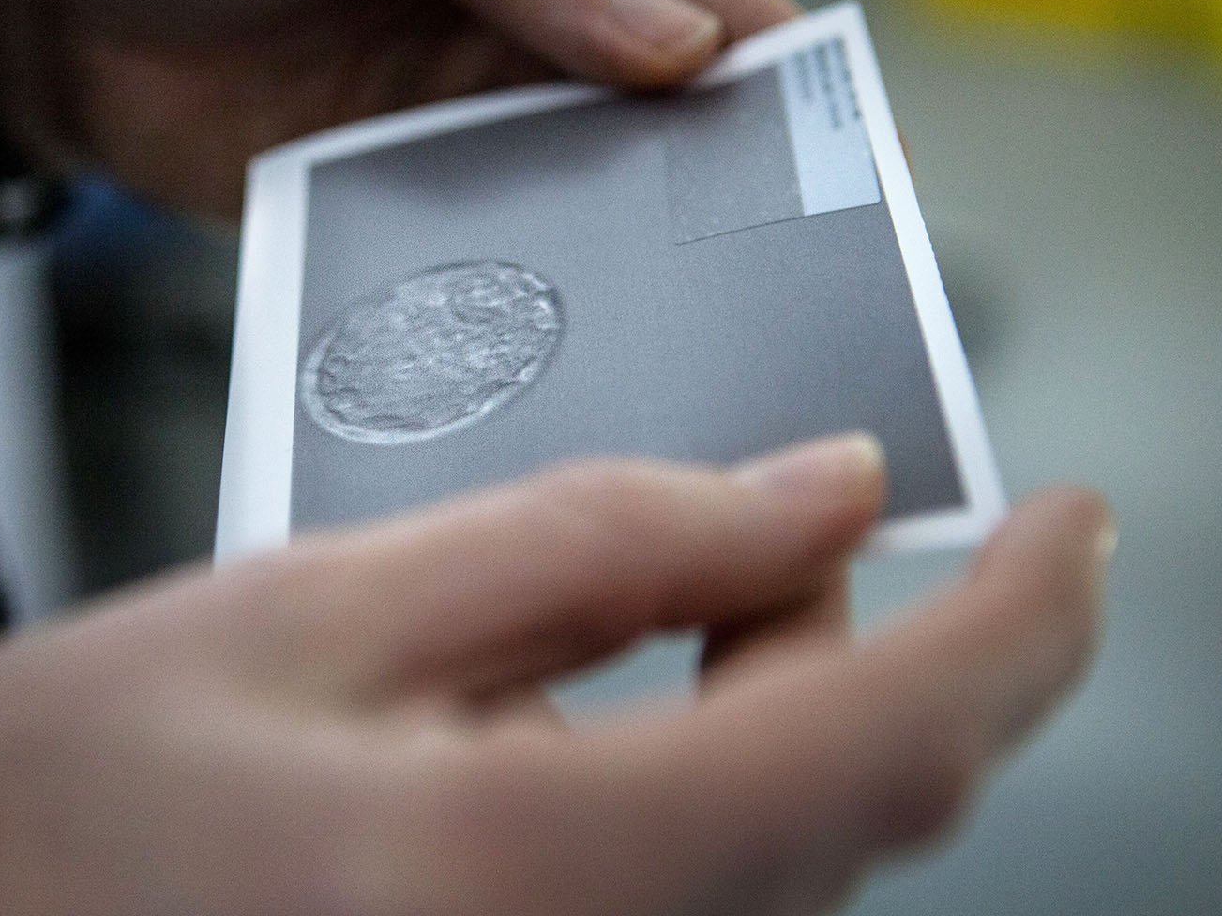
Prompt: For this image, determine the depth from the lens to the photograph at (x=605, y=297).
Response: The camera is 25.8 centimetres from the photograph at (x=605, y=297).

